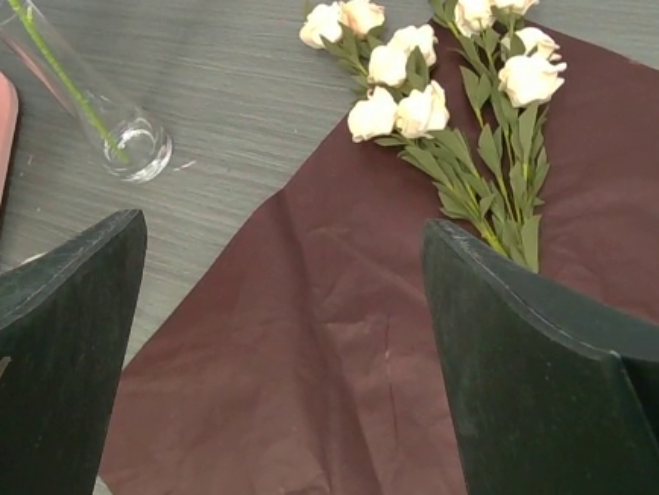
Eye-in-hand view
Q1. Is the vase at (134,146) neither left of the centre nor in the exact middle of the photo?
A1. No

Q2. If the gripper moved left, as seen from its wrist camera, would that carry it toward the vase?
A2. Yes

